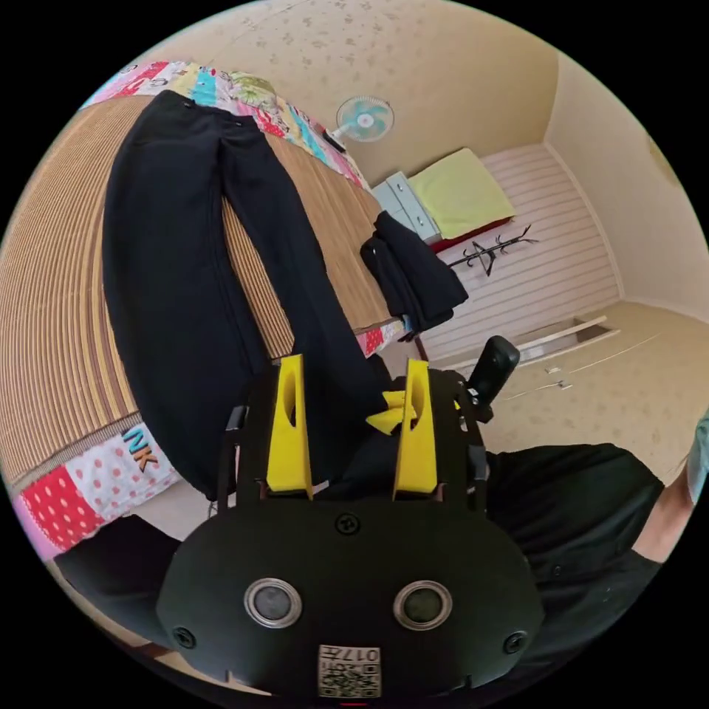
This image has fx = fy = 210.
deeper of point [397, 305] and point [434, 228] - point [434, 228]
nearer of point [414, 191] and point [513, 327] - point [414, 191]
point [486, 283] depth estimate - 2.23 m
